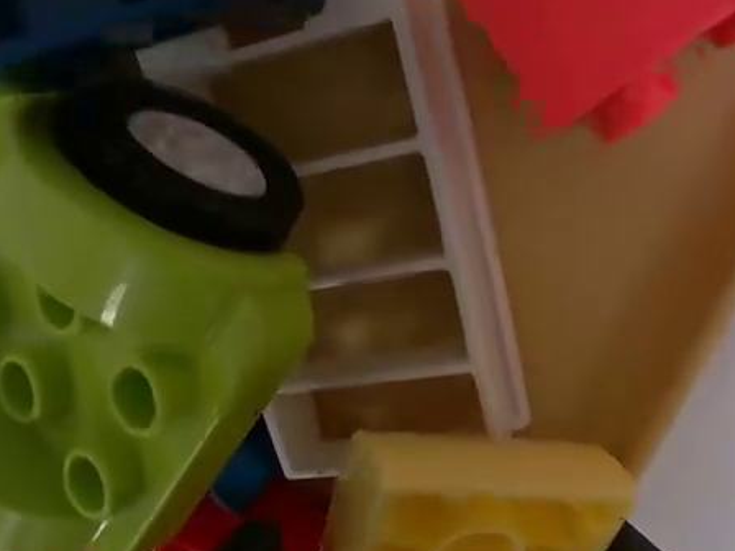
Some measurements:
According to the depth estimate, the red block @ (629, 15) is 5.7 cm from the camera.
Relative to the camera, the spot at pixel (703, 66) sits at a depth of 8.2 cm.
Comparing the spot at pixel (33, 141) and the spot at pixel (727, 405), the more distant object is the spot at pixel (727, 405).
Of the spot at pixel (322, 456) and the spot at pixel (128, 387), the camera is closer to the spot at pixel (128, 387).
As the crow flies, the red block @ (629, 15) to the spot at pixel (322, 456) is 8.1 cm.
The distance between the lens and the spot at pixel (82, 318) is 7.9 cm.
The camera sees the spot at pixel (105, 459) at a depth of 7.9 cm.
